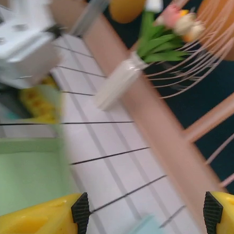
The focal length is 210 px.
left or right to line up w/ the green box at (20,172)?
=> left
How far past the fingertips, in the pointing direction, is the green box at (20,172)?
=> 19.4 cm
